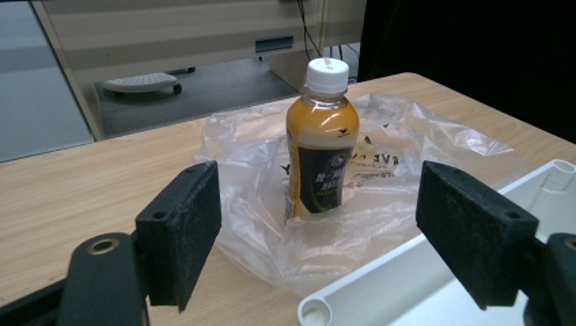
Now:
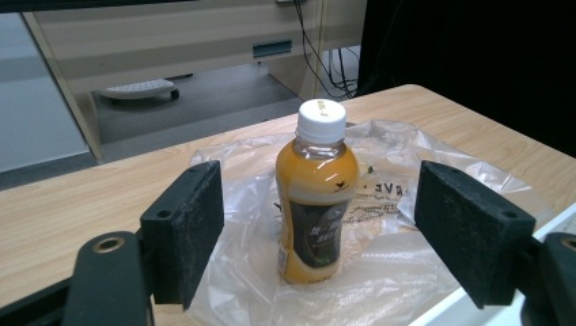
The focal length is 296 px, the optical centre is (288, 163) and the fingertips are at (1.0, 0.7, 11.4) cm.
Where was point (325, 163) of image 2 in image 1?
[330, 112]
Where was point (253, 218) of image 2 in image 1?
[265, 167]
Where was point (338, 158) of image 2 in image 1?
[341, 108]
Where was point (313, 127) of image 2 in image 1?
[320, 78]
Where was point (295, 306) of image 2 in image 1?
[303, 231]
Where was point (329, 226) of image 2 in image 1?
[332, 173]
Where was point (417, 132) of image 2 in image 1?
[412, 104]
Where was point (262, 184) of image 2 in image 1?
[272, 145]
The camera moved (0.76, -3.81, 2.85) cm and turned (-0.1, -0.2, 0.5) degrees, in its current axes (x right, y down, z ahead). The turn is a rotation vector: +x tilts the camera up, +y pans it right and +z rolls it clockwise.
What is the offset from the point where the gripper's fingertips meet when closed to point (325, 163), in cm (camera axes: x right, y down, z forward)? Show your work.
Same point in image 1: (330, 112)
Lens distortion: small
Without the rotation = (330, 112) rotated by (0.1, 0.2, -0.5) degrees = (331, 111)
Disparity in y = 111 - 163 = -52 px
Pixels from centre = 111 - 163 = -52 px
Depth = (focal length * move down - pixels from centre * move ahead) / disparity = (296 * (-3.81) - (-52) * 2.85) / (-52) = (-1127.76 - (-148.2)) / (-52) = -979.56 / (-52) = 18.8 cm
Right of the camera = (x - centre x) * depth / focal length = (325 - 288) * 18.8 / 296 = 2.4 cm
Down from the camera = (y - centre y) * depth / focal length = (163 - 163) * 18.8 / 296 = 0.0 cm
Offset = (right, down, depth) - fingertips = (2.4, 0.0, 18.8) - (1.0, 0.7, 11.4) = (1.4, -0.7, 7.4) cm
Between the fingers? no
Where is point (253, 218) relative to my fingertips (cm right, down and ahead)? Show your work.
Same point in image 1: (265, 167)
Lens distortion: small
Without the rotation = (265, 167) rotated by (0.1, 0.2, -0.5) degrees = (266, 167)
Disparity in y = 167 - 218 = -51 px
Pixels from centre = 167 - 163 = 4 px
Depth = (focal length * move down - pixels from centre * move ahead) / disparity = (296 * (-3.81) - 4 * 2.85) / (-51) = (-1127.76 - 11.4) / (-51) = -1139.16 / (-51) = 22.3 cm
Right of the camera = (x - centre x) * depth / focal length = (253 - 288) * 22.3 / 296 = -2.6 cm
Down from the camera = (y - centre y) * depth / focal length = (218 - 163) * 22.3 / 296 = 4.1 cm
Offset = (right, down, depth) - fingertips = (-2.6, 4.1, 22.3) - (1.0, 0.7, 11.4) = (-3.6, 3.4, 10.9) cm
Between the fingers? no
